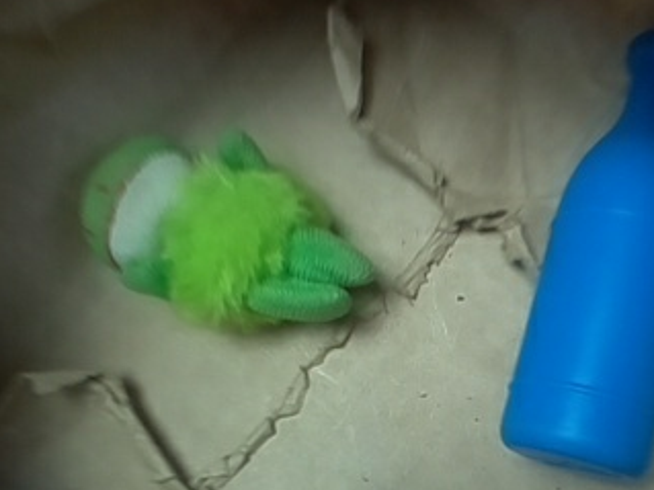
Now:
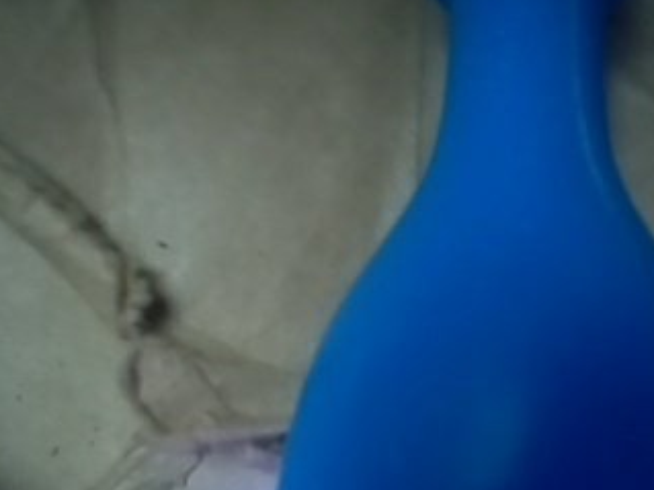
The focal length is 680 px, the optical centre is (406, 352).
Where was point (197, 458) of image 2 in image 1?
[459, 230]
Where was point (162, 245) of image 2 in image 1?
[439, 162]
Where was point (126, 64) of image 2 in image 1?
[418, 105]
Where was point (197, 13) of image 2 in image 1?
[438, 84]
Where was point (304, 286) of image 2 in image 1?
[487, 170]
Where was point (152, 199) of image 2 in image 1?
[434, 148]
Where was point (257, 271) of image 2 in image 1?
[471, 167]
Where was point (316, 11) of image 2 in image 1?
[477, 76]
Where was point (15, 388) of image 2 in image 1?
[393, 219]
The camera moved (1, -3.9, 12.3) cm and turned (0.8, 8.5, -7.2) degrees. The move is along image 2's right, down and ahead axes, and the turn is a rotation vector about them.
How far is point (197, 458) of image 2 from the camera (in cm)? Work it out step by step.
In image 1: (459, 230)
Lens distortion: small
Corrected for the turn = (459, 230) rotated by (-0.8, -8.5, 7.2) degrees = (372, 241)
Shift in y = 241 - 458 = -217 px
Pixels from centre = 241 - 352 = -111 px
Depth = (focal length × move down - pixels from centre × move ahead) / shift = (680 × (-3.9) - (-111) × 12.3) / (-217) = (-2652 - (-1365.3)) / (-217) = -1286.7 / (-217) = 5.9 cm
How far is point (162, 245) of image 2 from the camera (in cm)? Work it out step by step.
In image 1: (439, 162)
Lens distortion: small
Corrected for the turn = (439, 162) rotated by (-0.8, -8.5, 7.2) degrees = (361, 171)
Shift in x = 361 - 162 = 199 px
Pixels from centre = 361 - 406 = -45 px
Depth = (focal length × move right - pixels from centre × move ahead) / shift = (680 × 1 - (-45) × 12.3) / 199 = (680 - (-553.5)) / 199 = 1233.5 / 199 = 6.2 cm
